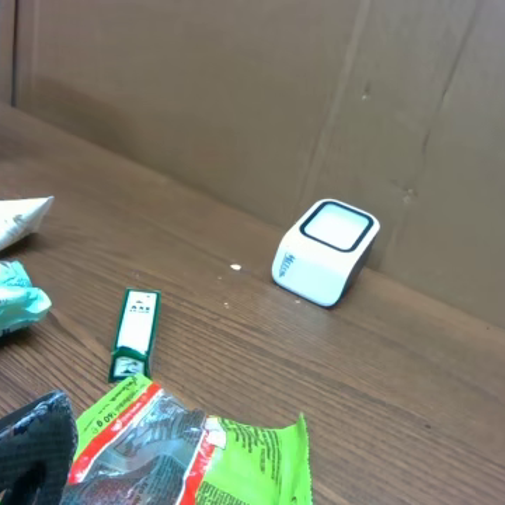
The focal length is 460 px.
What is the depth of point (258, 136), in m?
0.70
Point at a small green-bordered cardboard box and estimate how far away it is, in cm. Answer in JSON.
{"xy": [138, 317], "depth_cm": 37.3}
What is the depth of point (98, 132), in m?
0.86
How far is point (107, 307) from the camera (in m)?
0.42
